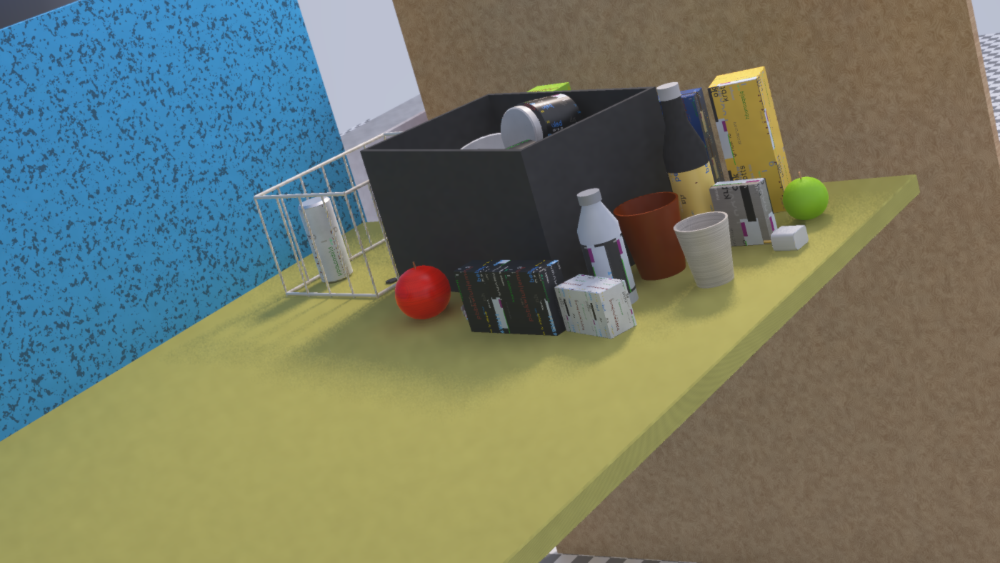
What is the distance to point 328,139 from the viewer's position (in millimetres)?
2987

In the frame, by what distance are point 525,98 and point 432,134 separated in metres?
0.153

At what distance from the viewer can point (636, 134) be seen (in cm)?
236.0

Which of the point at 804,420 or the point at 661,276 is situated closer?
the point at 661,276

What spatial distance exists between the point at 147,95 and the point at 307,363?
0.579 m

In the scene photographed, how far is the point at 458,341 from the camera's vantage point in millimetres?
2272

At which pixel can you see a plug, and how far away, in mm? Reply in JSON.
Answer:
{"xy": [788, 238], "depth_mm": 2230}

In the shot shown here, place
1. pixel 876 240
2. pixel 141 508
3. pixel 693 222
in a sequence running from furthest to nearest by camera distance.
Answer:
1. pixel 876 240
2. pixel 693 222
3. pixel 141 508

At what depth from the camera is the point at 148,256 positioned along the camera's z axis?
8.692 ft

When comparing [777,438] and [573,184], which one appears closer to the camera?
[573,184]

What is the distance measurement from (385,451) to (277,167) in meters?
1.026

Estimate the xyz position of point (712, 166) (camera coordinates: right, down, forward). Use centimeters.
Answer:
(30.6, -16.5, 243.8)

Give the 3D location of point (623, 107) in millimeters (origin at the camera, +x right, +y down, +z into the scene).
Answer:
(170, -240, 2342)

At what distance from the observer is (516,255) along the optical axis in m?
2.334

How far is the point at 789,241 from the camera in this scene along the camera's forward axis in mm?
2232

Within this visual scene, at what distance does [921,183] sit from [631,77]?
1.771 ft

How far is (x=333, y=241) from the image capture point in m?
2.697

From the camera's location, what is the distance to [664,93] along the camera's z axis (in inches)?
90.45

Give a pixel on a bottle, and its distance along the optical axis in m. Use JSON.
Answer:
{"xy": [603, 241], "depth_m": 2.185}
